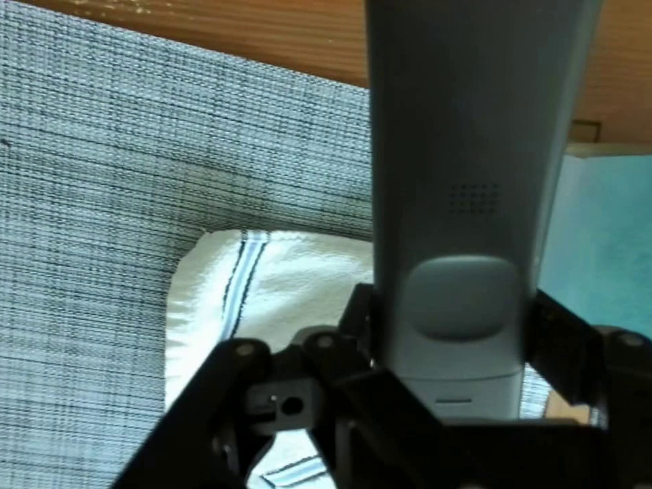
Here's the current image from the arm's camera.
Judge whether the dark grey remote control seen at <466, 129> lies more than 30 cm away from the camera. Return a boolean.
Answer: false
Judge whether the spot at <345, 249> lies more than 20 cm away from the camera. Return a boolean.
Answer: true
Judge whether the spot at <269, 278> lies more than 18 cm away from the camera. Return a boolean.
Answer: true
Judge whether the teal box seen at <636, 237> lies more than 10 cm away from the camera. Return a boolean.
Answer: true
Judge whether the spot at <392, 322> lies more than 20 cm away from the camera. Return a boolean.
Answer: false
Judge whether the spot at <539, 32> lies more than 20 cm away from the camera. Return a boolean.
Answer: false
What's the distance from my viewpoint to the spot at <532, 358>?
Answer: 14.7 cm
